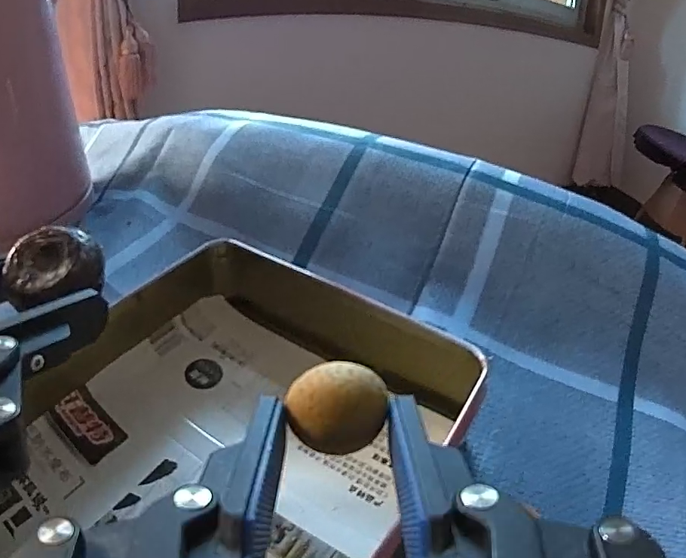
Nearer to camera: the tan round fruit seen at (336,408), or point (234,326)? Comparing the tan round fruit seen at (336,408) with point (234,326), the nearer to the camera is the tan round fruit seen at (336,408).
Nearer to camera: point (574,546), or point (459,288)? Comparing point (574,546) with point (459,288), the nearer to the camera is point (574,546).
Nearer to camera: point (622,279), or point (622,208)? Comparing point (622,279) with point (622,208), the nearer to the camera is point (622,279).
